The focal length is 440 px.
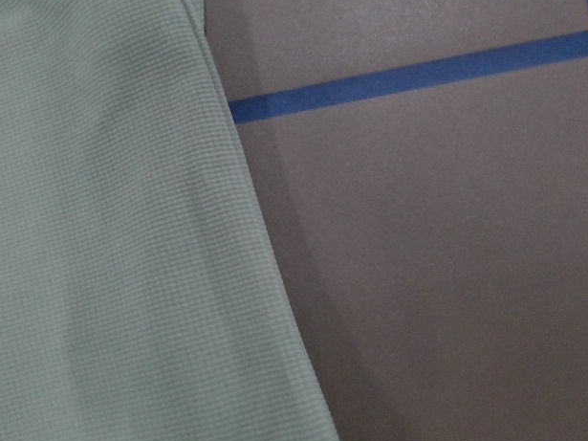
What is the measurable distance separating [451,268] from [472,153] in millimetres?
44

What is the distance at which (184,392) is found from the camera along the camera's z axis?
163mm

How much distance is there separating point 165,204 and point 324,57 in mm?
86

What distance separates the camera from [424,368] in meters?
0.16

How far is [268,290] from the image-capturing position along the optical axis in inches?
6.27

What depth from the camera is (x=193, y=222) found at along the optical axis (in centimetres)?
16.9

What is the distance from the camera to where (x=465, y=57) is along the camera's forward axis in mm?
170

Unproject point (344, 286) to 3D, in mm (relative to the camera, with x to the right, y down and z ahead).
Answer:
(19, 25, 168)

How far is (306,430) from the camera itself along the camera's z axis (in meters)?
0.15

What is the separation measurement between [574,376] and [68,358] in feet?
0.61

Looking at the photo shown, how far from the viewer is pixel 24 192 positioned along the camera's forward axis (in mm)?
189

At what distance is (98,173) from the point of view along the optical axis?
184 mm

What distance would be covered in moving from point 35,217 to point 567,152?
0.21m

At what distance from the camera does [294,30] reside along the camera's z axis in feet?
0.60

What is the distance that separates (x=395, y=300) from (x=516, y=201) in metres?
0.06

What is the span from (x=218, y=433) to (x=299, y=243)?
0.07 meters

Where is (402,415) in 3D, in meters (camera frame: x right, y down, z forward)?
(0.039, 0.070, 0.160)

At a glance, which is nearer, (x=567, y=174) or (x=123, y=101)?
(x=567, y=174)

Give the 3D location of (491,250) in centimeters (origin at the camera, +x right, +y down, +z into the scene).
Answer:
(7.2, 1.1, 16.2)

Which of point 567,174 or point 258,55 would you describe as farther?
point 258,55
